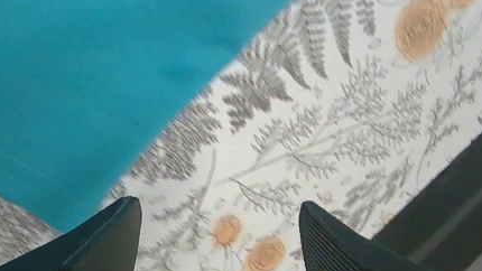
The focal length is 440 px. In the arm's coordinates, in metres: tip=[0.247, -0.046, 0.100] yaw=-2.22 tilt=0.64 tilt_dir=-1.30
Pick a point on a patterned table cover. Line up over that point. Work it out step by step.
Patterned table cover: pixel (426, 29)
Going straight down, the gripper lands at: (147, 134)
Gap right in the image ≈ 0.183 m
Gap up in the image ≈ 0.046 m
Image right, in the arm's axes = (cos(yaw), sin(yaw)) = (cos(-2.22), sin(-2.22)) = (-0.605, -0.797)
Image up, in the arm's axes = (-sin(yaw), cos(yaw)) = (0.797, -0.605)
Move = gap right · image right + gap up · image up = 0.183 · (-0.605, -0.797) + 0.046 · (0.797, -0.605) = (-0.074, -0.174) m
Target = tip + move = (0.247, -0.046) + (-0.074, -0.174) = (0.173, -0.220) m
Length of the move = √((-0.074)² + (-0.174)²) = 0.189 m
Lined up before moving (within 0.02 m)? 0.189 ≥ 0.02, so no
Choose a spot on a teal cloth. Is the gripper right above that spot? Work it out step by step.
Teal cloth: pixel (51, 18)
Going straight down, the gripper lands at: (147, 134)
Gap right in the image ≈ -0.039 m
Gap up in the image ≈ 0.057 m
Image right, in the arm's axes = (cos(yaw), sin(yaw)) = (cos(-2.22), sin(-2.22)) = (-0.605, -0.797)
Image up, in the arm's axes = (-sin(yaw), cos(yaw)) = (0.797, -0.605)
Move = gap right · image right + gap up · image up = -0.039 · (-0.605, -0.797) + 0.057 · (0.797, -0.605) = (0.069, -0.003) m
Target = tip + move = (0.247, -0.046) + (0.069, -0.003) = (0.316, -0.049) m
Length of the move = √(0.069² + (-0.003)²) = 0.069 m
Lined up (within 0.02 m)? 0.069 ≥ 0.02, so no
